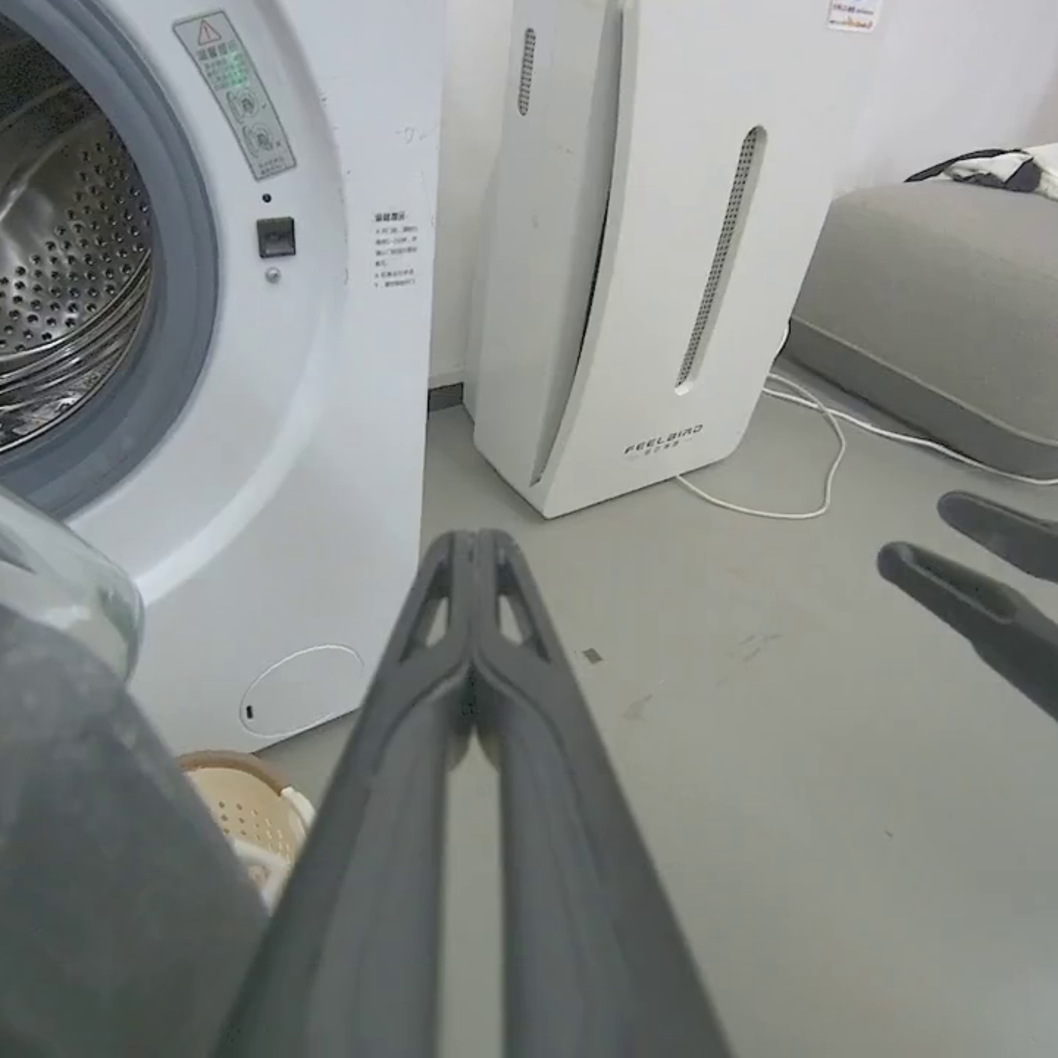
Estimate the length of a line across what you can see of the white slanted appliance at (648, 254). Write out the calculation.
Physical size: about 39.1 cm
Opposite edges: (489, 233), (802, 275)
Size in pixels = sqrt((802 - 489)^2 + (275 - 233)^2) = 316 px
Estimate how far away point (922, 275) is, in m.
1.270
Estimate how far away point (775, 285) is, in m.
0.879
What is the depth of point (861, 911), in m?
0.614
